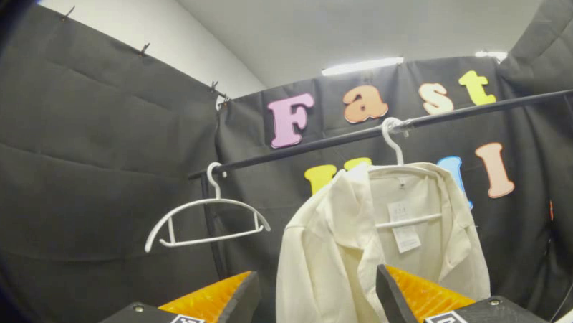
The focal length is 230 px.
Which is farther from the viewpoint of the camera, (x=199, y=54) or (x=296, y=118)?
(x=199, y=54)

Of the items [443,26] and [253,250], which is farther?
[443,26]

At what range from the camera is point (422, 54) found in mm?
2047

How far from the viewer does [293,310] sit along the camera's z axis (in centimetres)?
20.5

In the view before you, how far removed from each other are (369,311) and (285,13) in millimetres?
2528

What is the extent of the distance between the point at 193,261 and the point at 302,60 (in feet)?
8.53

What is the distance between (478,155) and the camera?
30.10 inches

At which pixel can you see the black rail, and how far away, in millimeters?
(480, 109), 293 millimeters

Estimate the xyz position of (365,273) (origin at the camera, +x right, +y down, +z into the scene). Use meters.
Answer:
(0.085, 0.145, 0.219)

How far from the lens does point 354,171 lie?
1.003 feet

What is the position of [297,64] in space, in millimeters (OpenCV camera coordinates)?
(109, -1376, 2630)

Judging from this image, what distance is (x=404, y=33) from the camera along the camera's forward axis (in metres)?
1.83

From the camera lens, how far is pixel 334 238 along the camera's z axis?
0.27 metres

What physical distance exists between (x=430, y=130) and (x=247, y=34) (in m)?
2.19

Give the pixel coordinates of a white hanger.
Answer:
[393, 144]

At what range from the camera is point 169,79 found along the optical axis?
1.12m

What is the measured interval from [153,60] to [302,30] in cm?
168.6

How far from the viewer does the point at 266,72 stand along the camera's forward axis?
2789 mm

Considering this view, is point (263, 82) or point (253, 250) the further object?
point (263, 82)
